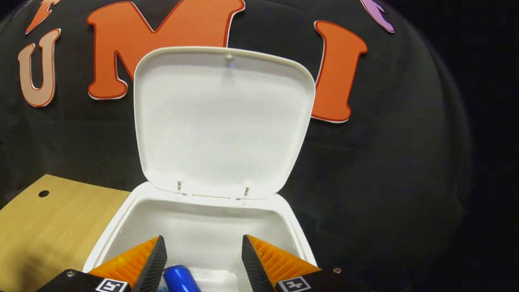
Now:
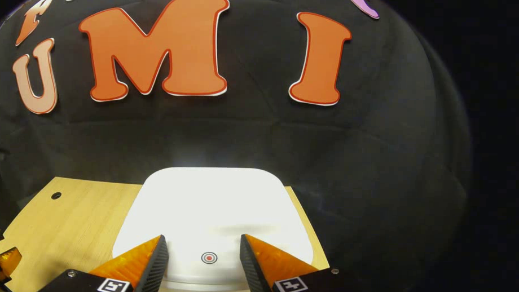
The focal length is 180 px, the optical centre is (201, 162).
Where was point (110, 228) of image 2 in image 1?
[94, 233]
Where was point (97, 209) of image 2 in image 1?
[83, 213]
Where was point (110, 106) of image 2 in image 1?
[107, 105]
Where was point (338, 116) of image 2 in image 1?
[347, 134]
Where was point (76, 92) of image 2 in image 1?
[75, 87]
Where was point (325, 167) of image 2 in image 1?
[327, 187]
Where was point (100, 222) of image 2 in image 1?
[84, 226]
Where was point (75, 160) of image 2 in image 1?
[67, 159]
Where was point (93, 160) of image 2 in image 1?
[85, 161]
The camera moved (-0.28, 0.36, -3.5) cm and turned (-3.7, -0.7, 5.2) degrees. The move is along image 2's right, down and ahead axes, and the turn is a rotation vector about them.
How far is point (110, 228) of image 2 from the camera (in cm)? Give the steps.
Same point in image 1: (94, 233)
Lens distortion: too large to triangulate
Estimated depth ≈ 43.6 cm
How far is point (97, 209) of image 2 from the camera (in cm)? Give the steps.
Same point in image 1: (83, 213)
Lens distortion: too large to triangulate
Estimated depth ≈ 49.7 cm
